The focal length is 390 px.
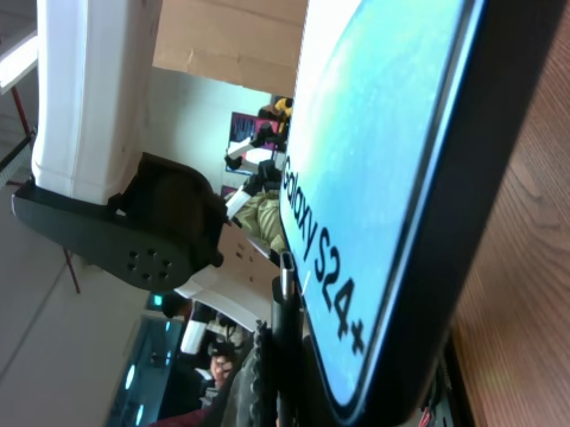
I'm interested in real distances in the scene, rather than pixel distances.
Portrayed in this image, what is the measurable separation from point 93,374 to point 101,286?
96.5 centimetres

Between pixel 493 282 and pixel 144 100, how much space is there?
38.7 centimetres

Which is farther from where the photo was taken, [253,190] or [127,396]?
[127,396]

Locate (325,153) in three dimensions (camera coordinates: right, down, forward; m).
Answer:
(0.007, -0.010, 0.065)

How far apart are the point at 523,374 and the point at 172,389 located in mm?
4623

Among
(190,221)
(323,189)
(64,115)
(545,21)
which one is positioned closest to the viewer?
(545,21)

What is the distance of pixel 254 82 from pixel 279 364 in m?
0.772

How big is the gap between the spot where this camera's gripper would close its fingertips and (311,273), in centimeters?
3.8

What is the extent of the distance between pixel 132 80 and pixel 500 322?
40.1 cm

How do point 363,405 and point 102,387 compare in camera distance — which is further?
point 102,387

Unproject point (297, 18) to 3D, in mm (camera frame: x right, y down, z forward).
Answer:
(24, -363, 712)

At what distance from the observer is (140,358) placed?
4.383 metres

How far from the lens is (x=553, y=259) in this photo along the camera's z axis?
1.113ft

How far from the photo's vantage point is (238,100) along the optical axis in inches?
143.82

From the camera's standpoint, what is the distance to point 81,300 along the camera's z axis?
4.385m

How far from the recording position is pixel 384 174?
0.040 m

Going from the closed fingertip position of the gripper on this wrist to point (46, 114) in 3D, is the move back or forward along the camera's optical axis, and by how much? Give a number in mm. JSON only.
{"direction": "forward", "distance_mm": 136}

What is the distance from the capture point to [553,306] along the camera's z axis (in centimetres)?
33.0

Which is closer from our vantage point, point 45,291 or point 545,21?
point 545,21

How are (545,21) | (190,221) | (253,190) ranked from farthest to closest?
(253,190)
(190,221)
(545,21)

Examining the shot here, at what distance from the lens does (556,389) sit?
1.022 feet

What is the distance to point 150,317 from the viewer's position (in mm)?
4633

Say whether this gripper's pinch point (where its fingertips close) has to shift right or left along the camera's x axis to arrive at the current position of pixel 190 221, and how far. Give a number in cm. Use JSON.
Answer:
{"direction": "left", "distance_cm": 7.3}

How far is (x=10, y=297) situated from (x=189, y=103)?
2.515 meters

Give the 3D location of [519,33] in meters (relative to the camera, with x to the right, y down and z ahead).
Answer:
(0.018, -0.014, 0.028)

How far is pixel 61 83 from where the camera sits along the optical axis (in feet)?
0.719

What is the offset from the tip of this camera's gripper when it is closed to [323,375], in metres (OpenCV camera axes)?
(0.003, -0.012, -0.041)
